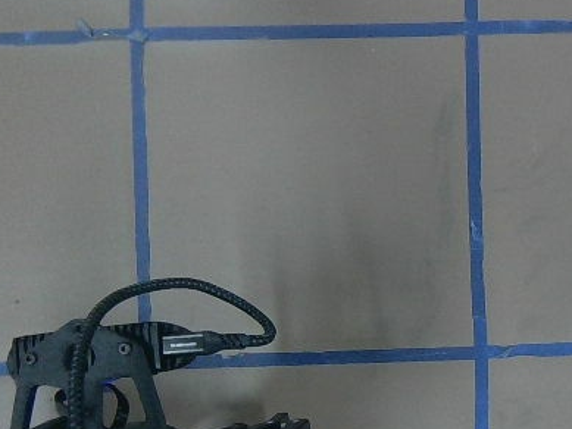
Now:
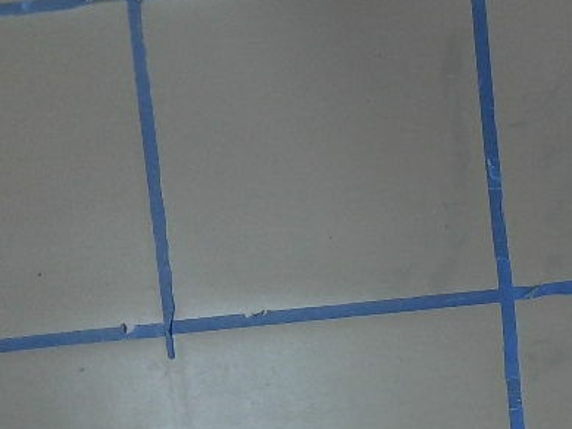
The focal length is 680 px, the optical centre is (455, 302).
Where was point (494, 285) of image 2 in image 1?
[470, 343]
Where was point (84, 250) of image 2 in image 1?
[64, 281]
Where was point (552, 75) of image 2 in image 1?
[538, 146]
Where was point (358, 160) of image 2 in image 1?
[345, 213]
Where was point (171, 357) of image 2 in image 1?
hidden
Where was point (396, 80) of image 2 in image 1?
[388, 138]
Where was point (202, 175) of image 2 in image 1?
[190, 215]
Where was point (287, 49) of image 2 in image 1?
[284, 100]
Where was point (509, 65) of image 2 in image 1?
[498, 133]
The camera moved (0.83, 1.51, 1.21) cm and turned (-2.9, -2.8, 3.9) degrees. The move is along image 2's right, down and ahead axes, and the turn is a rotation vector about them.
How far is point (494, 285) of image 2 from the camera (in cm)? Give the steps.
Same point in image 1: (470, 343)
Lens distortion: small
Corrected for the turn = (470, 343) rotated by (2.9, 2.8, -3.9) degrees = (505, 306)
Disparity in y = 306 - 285 = 21 px
Pixels from centre = 306 - 302 = 4 px
Depth = (focal length * move down - pixels from centre * move ahead) / disparity = (680 * 1.51 - 4 * 1.21) / 21 = (1026.8 - 4.84) / 21 = 1021.96 / 21 = 48.7 cm
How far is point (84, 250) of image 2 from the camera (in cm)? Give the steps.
Same point in image 1: (64, 281)
Lens distortion: small
Corrected for the turn = (64, 281) rotated by (2.9, 2.8, -3.9) degrees = (105, 272)
Disparity in y = 272 - 250 = 22 px
Pixels from centre = 272 - 302 = -30 px
Depth = (focal length * move down - pixels from centre * move ahead) / disparity = (680 * 1.51 - (-30) * 1.21) / 22 = (1026.8 - (-36.3)) / 22 = 1063.1 / 22 = 48.3 cm
